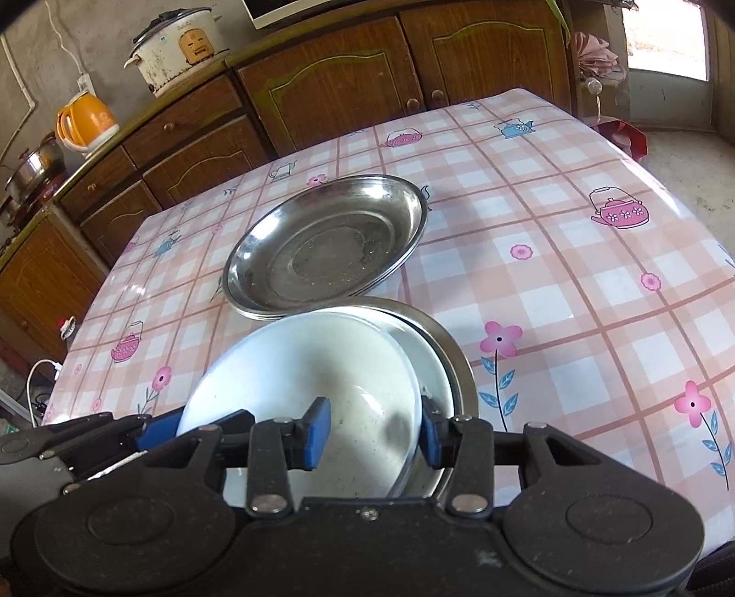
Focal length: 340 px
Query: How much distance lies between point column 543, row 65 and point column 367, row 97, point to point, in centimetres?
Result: 41 centimetres.
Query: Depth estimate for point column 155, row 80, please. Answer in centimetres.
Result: 62 centimetres.
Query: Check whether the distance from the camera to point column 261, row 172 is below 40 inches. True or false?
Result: True.
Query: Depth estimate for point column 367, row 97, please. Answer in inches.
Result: 24 inches.
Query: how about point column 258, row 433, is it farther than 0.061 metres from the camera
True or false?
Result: True.
